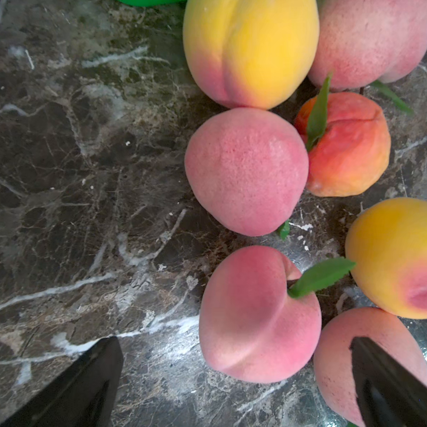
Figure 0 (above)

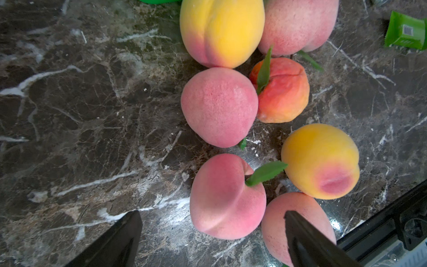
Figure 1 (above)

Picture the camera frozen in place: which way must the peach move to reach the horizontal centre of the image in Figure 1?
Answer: Left
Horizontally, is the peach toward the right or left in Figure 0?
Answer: Right
